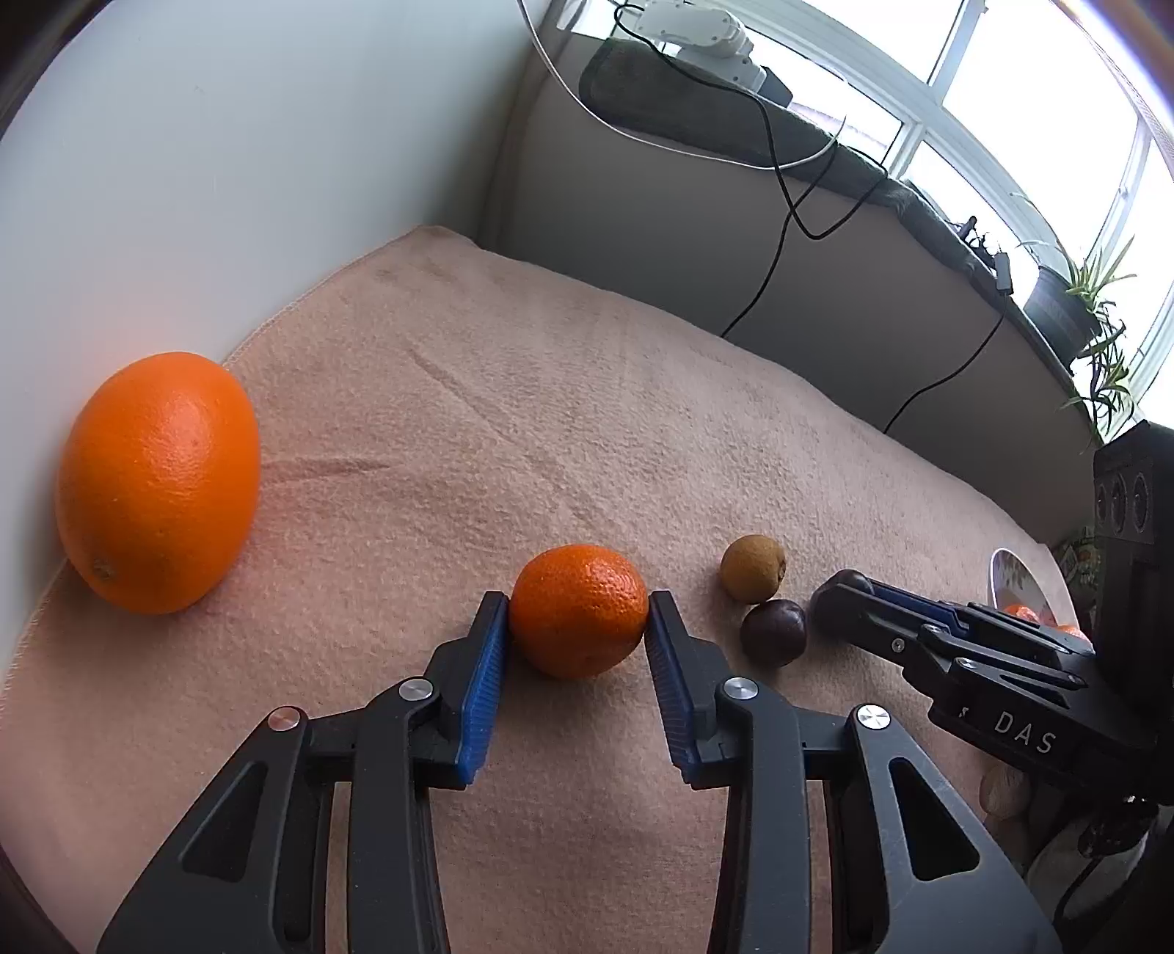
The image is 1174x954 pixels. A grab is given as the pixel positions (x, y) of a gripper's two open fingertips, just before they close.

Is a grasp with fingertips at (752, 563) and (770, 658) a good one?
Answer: No

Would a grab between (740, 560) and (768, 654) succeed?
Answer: No

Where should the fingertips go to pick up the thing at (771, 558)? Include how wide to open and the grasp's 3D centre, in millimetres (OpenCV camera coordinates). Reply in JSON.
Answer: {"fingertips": [[725, 520], [782, 703]], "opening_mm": 74, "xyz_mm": [62, 42, 147]}

